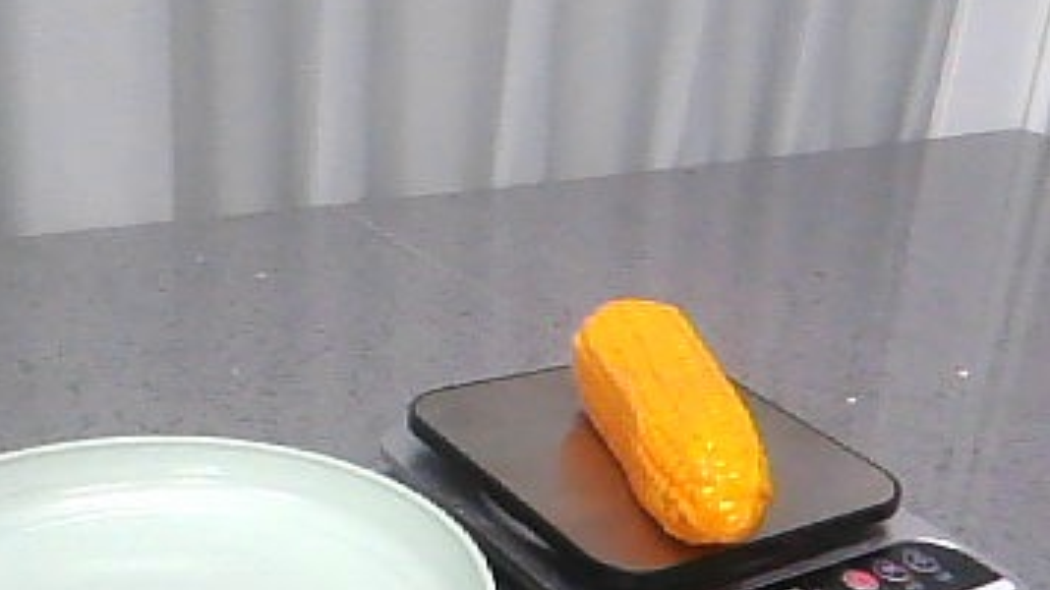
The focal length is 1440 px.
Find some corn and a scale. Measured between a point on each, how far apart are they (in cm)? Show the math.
Corn: at (668, 411), depth ≈ 46.2 cm
Scale: at (850, 567), depth ≈ 46.7 cm
Gap in the image plane ≈ 7.8 cm
Depth gap = 46.7 − 46.2 = 0.5 cm
Straight-line distance = √(gap in the image plane² + depth gap²) = √(7.8² + 0.5²) = 7.8 cm
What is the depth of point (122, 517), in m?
0.474
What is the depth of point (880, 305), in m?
0.770
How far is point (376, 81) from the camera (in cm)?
83.1
